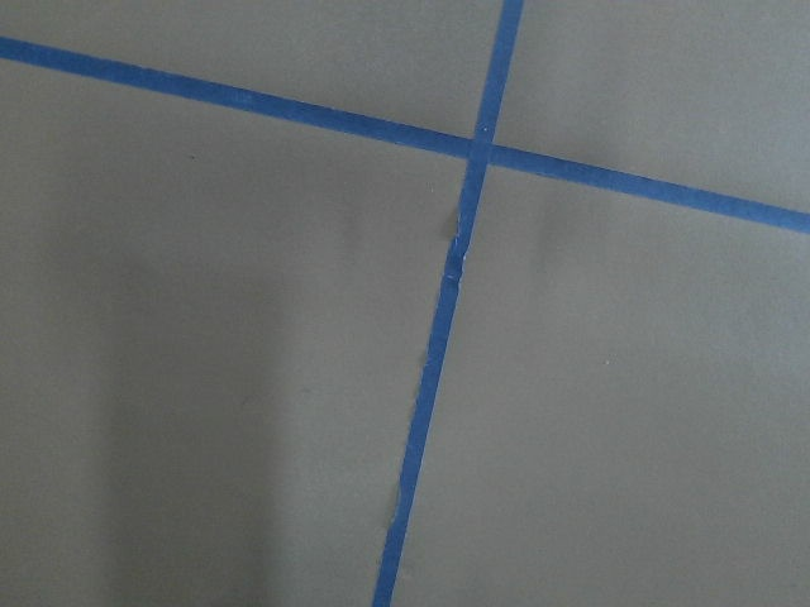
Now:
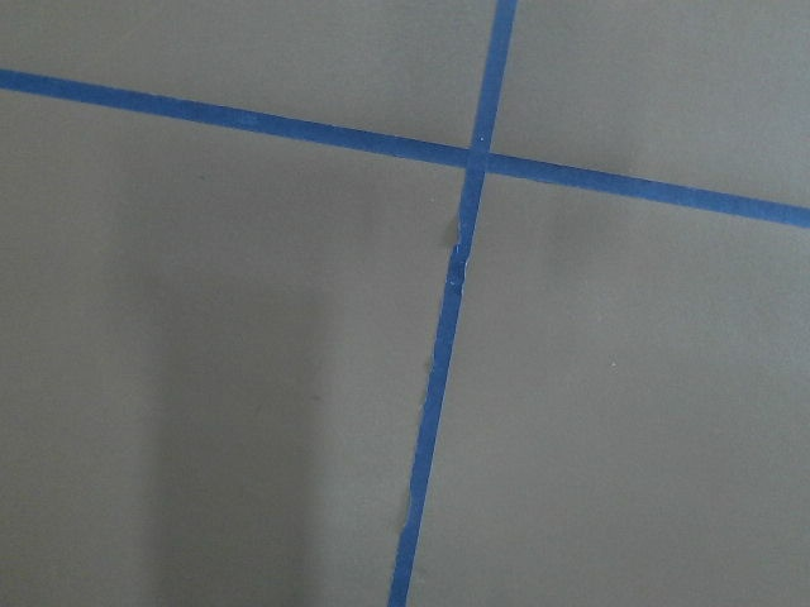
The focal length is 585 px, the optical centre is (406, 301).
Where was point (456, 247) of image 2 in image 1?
[455, 239]
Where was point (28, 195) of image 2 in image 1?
[3, 168]
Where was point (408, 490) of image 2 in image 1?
[397, 485]
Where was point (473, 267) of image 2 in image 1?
[472, 260]
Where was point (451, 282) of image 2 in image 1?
[448, 275]
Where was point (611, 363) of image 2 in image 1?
[606, 361]
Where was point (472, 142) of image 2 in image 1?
[475, 132]
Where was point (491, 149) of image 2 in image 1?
[494, 141]
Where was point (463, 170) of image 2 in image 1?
[465, 160]
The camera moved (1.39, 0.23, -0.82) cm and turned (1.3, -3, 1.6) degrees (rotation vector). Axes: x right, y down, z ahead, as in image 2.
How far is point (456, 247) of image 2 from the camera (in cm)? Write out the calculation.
Same point in image 1: (455, 239)
Lens distortion: small
With the camera's turn undone = (455, 239) rotated by (-1.3, 3, -1.6) degrees = (484, 250)
Shift in x = 484 − 456 = 28 px
Pixels from centre = 484 − 406 = 78 px
Depth = (focal length × move right − pixels from centre × move ahead) / shift = (585 × 1.39 − 78 × (-0.82)) / 28 = (813.15 − (-63.96)) / 28 = 877.11 / 28 = 31.3 cm
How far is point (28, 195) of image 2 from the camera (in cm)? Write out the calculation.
Same point in image 1: (3, 168)
Lens distortion: small
With the camera's turn undone = (3, 168) rotated by (-1.3, 3, -1.6) degrees = (45, 197)
Shift in x = 45 − 28 = 17 px
Pixels from centre = 45 − 406 = -361 px
Depth = (focal length × move right − pixels from centre × move ahead) / shift = (585 × 1.39 − (-361) × (-0.82)) / 17 = (813.15 − 296.02) / 17 = 517.13 / 17 = 30.4 cm
